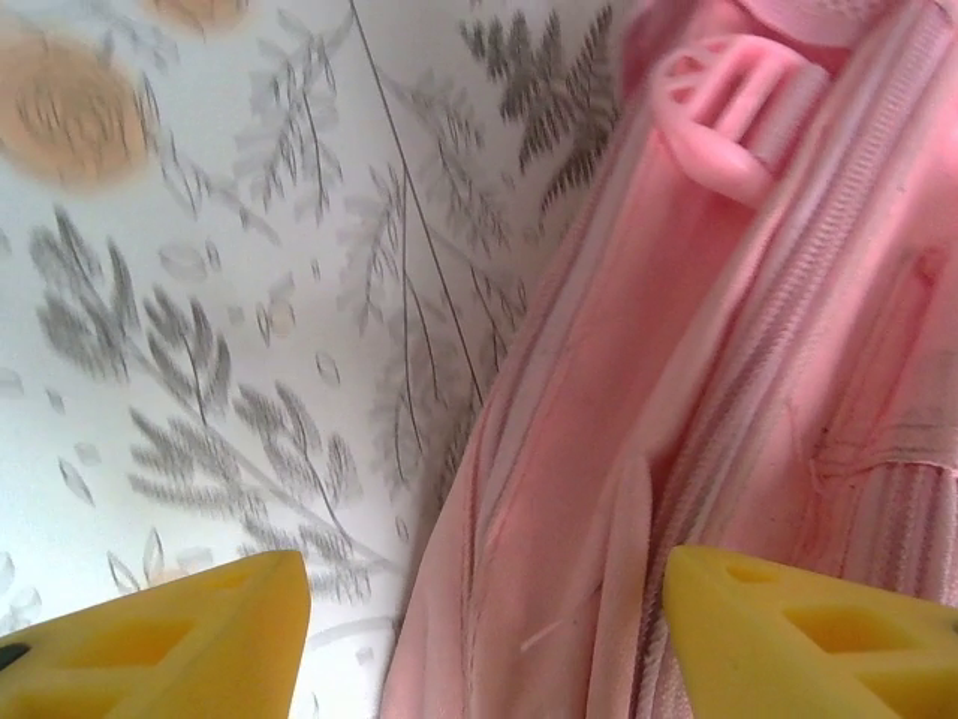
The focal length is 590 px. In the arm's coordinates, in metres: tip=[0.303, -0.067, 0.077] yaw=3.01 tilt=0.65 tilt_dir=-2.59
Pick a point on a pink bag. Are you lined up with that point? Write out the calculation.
Pink bag: at (729, 375)
Where the gripper would land if it went straight down: (366, 485)
Error right in the image ≈ 0.035 m
Error up in the image ≈ 0.032 m
Image right, in the arm's axes = (cos(yaw), sin(yaw)) = (cos(3.01), sin(3.01)) = (-0.991, 0.131)
Image up, in the arm's axes = (-sin(yaw), cos(yaw)) = (-0.131, -0.991)
Move = error right * image right + error up * image up = 0.035 * (-0.991, 0.131) + 0.032 * (-0.131, -0.991) = (-0.039, -0.027) m
Target = tip + move = (0.303, -0.067) + (-0.039, -0.027) = (0.264, -0.094) m
Length of the move = sqrt((-0.039)^2 + (-0.027)^2) = 0.047 m
Lined up (within 0.02 m)? 0.047 >= 0.02, so no
